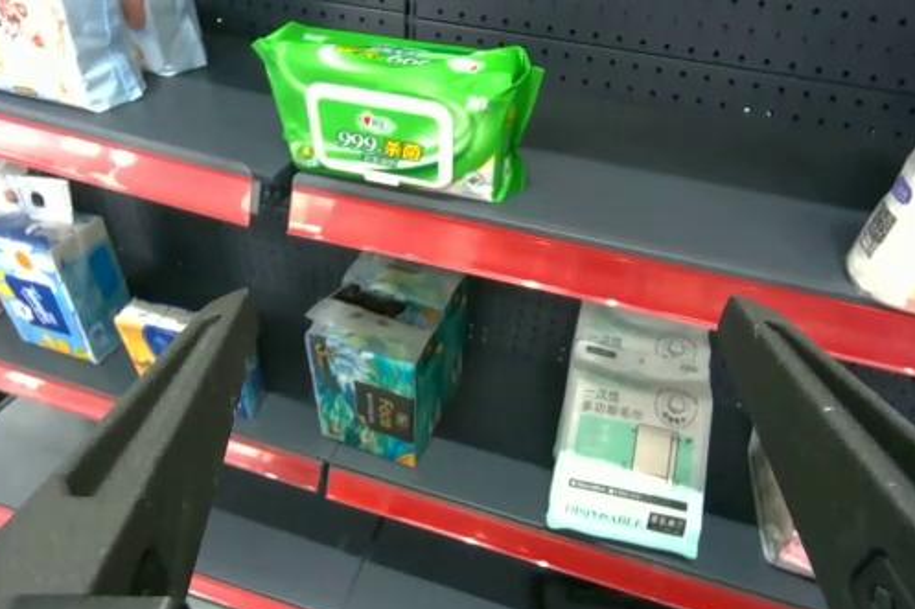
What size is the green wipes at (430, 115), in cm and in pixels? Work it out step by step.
Actual span ≈ 18.9 cm
Opposite edges: (275, 99), (527, 126)
Span in pixels = sqrt((527 - 275)^2 + (126 - 99)^2) = 253 px
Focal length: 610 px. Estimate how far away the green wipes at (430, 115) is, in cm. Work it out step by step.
Distance = focal length * actual span / span in pixels = 610 * 18.9 / 253 = 45.6 cm
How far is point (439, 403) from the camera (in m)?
0.760
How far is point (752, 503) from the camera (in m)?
0.748
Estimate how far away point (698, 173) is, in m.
0.539
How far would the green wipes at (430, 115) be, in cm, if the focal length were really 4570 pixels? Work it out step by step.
Distance = focal length * actual span / span in pixels = 4570 * 18.9 / 253 = 341.4 cm
